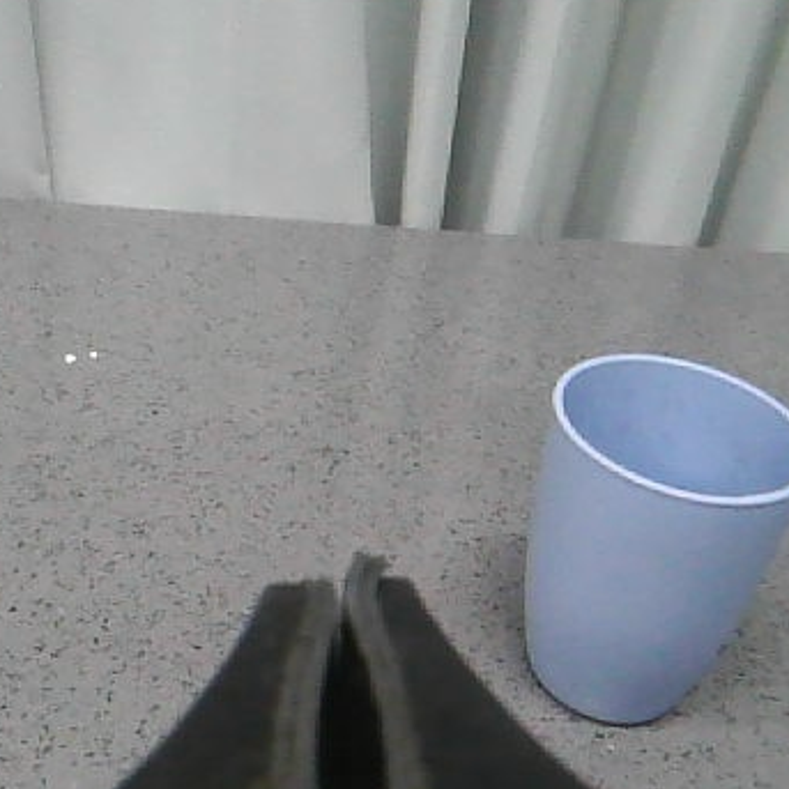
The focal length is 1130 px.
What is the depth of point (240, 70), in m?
0.64
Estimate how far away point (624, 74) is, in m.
0.71
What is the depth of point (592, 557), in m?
0.33
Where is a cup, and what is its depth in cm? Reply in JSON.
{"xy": [638, 587], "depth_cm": 33.0}
